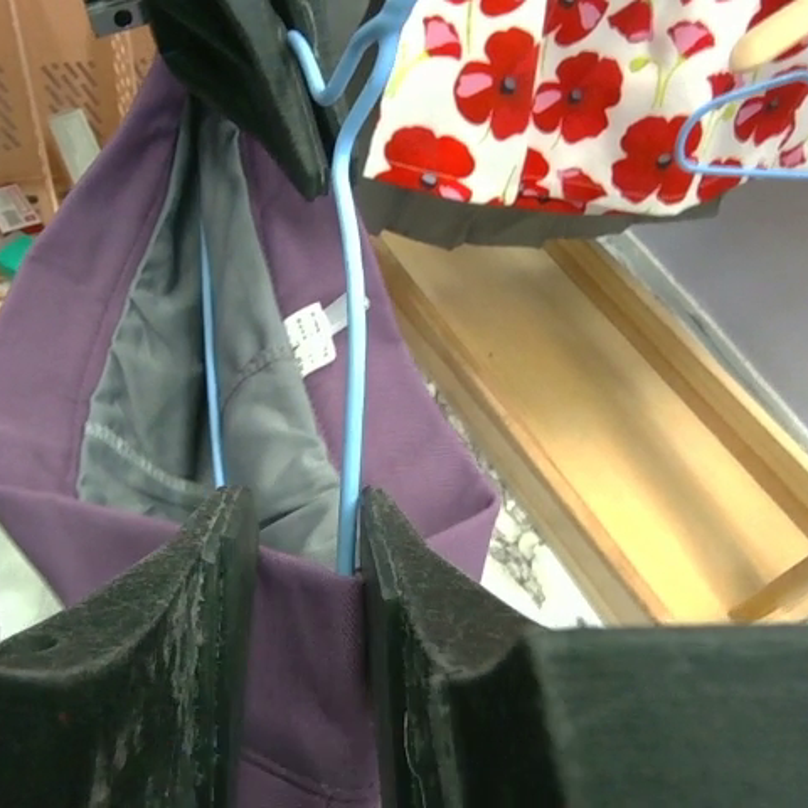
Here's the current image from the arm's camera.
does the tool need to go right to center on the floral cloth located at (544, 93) Yep.
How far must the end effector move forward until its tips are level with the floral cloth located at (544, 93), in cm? 38.0cm.
